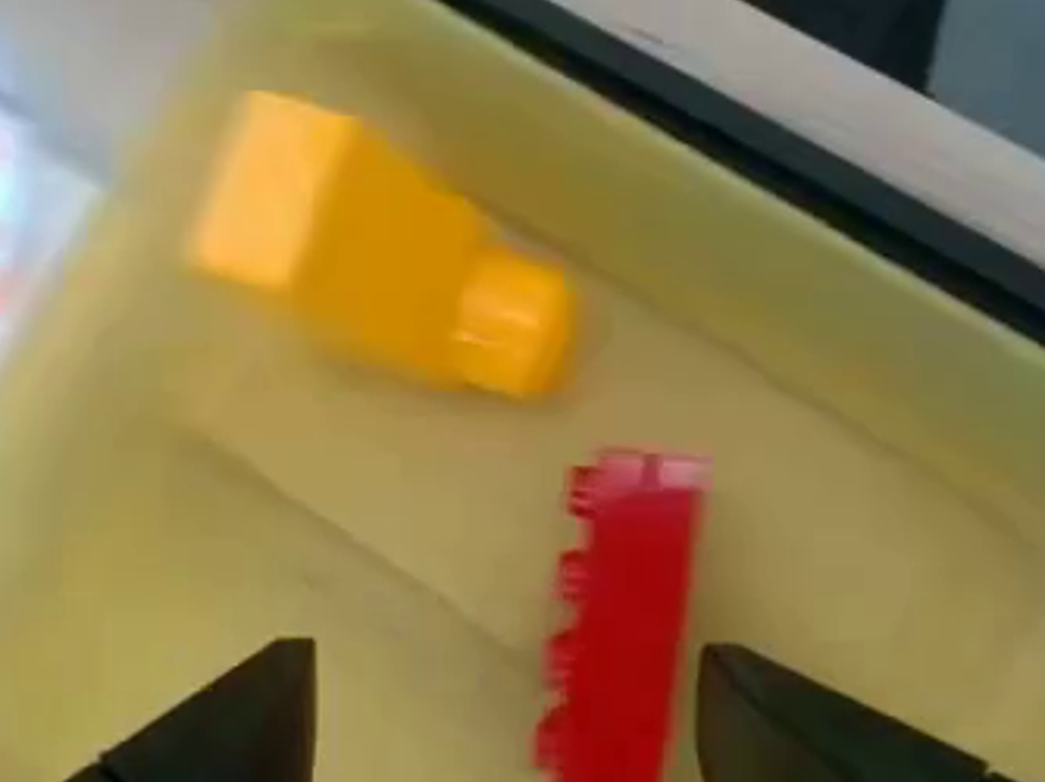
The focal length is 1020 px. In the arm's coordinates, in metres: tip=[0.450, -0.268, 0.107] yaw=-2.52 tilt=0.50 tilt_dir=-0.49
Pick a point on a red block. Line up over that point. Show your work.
Red block: at (621, 630)
Spot straight below the gripper: (570, 649)
Error right in the image ≈ 0.009 m
Error up in the image ≈ 0.004 m
Image right, in the arm's axes = (cos(yaw), sin(yaw)) = (cos(-2.52), sin(-2.52)) = (-0.813, -0.582)
Image up, in the arm's axes = (-sin(yaw), cos(yaw)) = (0.582, -0.813)
Move = error right × image right + error up × image up = 0.009 × (-0.813, -0.582) + 0.004 × (0.582, -0.813) = (-0.005, -0.008) m
New position = tip + move = (0.450, -0.268) + (-0.005, -0.008) = (0.445, -0.276) m
Length of the move = √((-0.005)² + (-0.008)²) = 0.009 m
Lined up already (within 0.02 m)? 0.009 < 0.02, so yes
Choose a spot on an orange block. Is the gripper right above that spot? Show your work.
Orange block: at (373, 248)
Spot straight below the gripper: (570, 649)
Error right in the image ≈ -0.031 m
Error up in the image ≈ 0.068 m
Image right, in the arm's axes = (cos(yaw), sin(yaw)) = (cos(-2.52), sin(-2.52)) = (-0.813, -0.582)
Image up, in the arm's axes = (-sin(yaw), cos(yaw)) = (0.582, -0.813)
Move = error right × image right + error up × image up = -0.031 × (-0.813, -0.582) + 0.068 × (0.582, -0.813) = (0.065, -0.037) m
New position = tip + move = (0.450, -0.268) + (0.065, -0.037) = (0.515, -0.305) m
Length of the move = √(0.065² + (-0.037)²) = 0.075 m
Lined up (within 0.02 m)? 0.075 ≥ 0.02, so no
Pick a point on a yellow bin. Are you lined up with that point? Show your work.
Yellow bin: at (1040, 536)
Spot straight below the gripper: (570, 649)
Error right in the image ≈ 0.085 m
Error up in the image ≈ 0.020 m
Image right, in the arm's axes = (cos(yaw), sin(yaw)) = (cos(-2.52), sin(-2.52)) = (-0.813, -0.582)
Image up, in the arm's axes = (-sin(yaw), cos(yaw)) = (0.582, -0.813)
Move = error right × image right + error up × image up = 0.085 × (-0.813, -0.582) + 0.020 × (0.582, -0.813) = (-0.057, -0.066) m
New position = tip + move = (0.450, -0.268) + (-0.057, -0.066) = (0.393, -0.334) m
Length of the move = √((-0.057)² + (-0.066)²) = 0.087 m
Lined up (within 0.02 m)? 0.087 ≥ 0.02, so no
